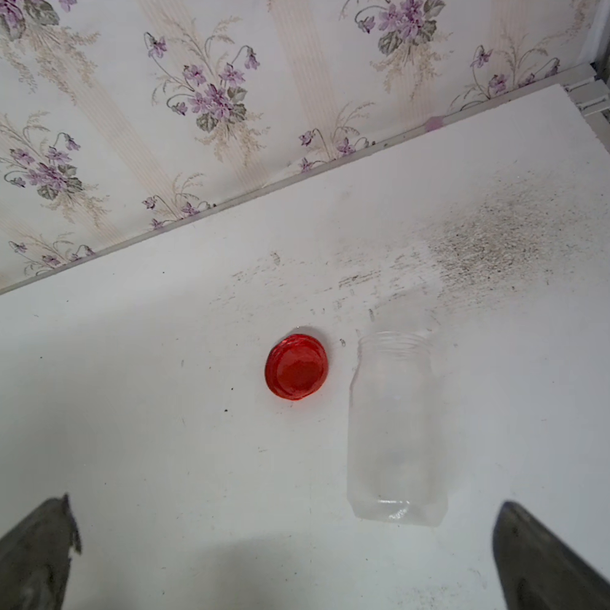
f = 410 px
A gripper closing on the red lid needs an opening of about sixty-four millimetres.
